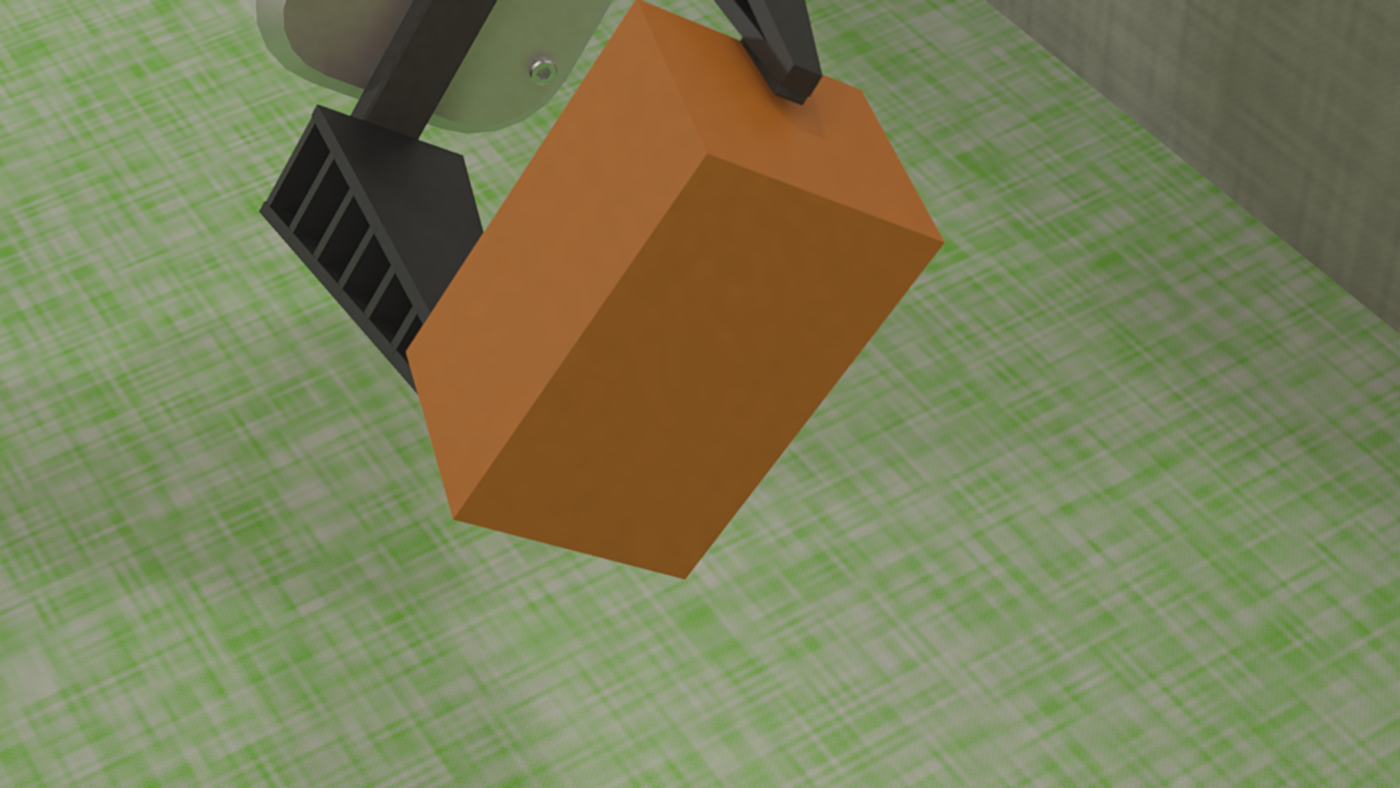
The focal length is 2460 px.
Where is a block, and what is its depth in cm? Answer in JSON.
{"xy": [664, 299], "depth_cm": 31.2}
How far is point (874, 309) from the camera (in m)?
0.323
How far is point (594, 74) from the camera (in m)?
0.327
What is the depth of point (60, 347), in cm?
62.9
